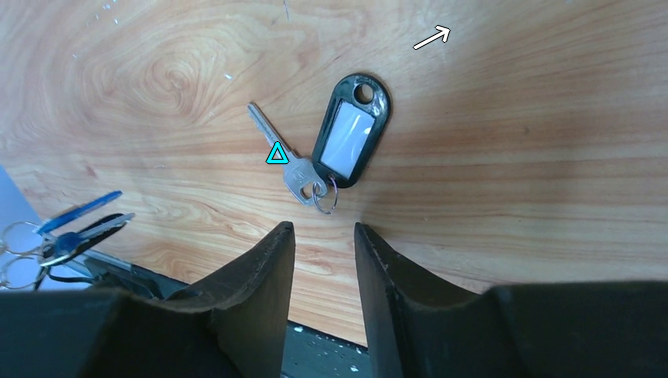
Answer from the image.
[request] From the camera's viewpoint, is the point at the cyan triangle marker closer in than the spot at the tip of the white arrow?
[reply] Nope
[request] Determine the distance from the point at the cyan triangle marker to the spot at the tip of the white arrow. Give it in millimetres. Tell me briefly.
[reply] Just about 87 mm.
